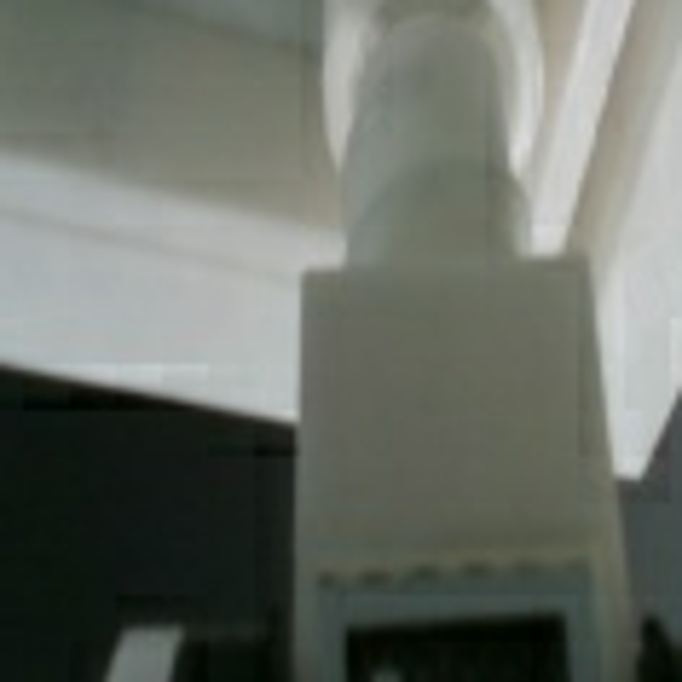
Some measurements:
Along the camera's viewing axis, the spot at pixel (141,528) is 225 millimeters out.
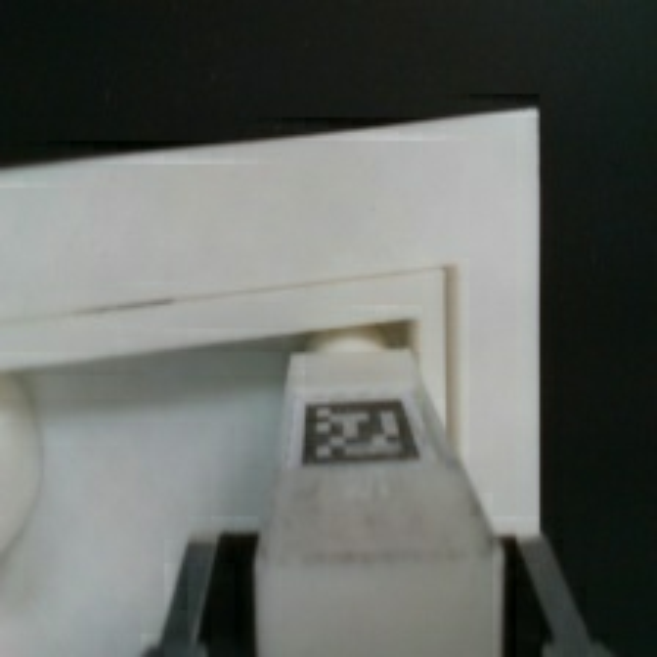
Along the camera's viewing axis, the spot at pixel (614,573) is 154 millimeters out.
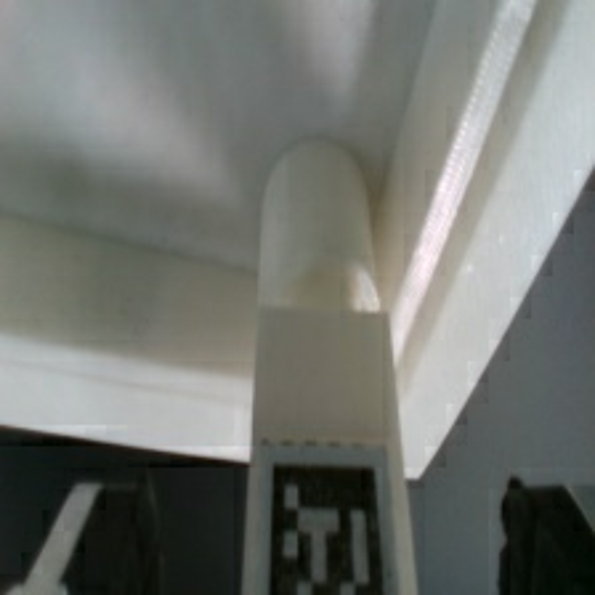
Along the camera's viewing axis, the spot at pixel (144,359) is 119 millimeters out.
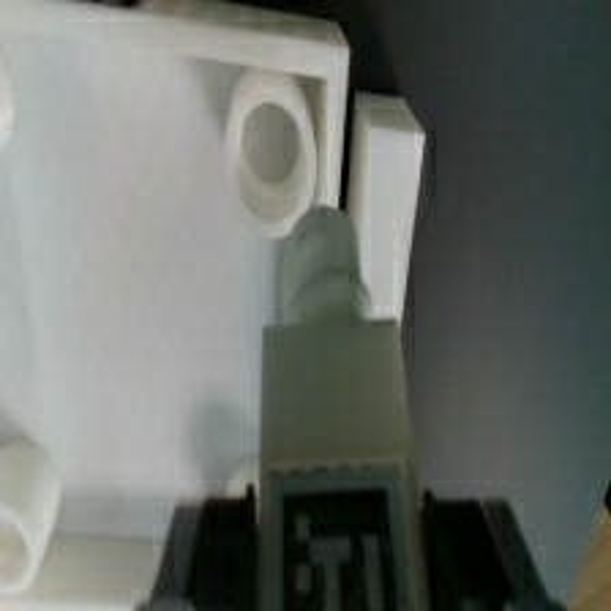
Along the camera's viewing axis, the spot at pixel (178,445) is 213 millimeters out.
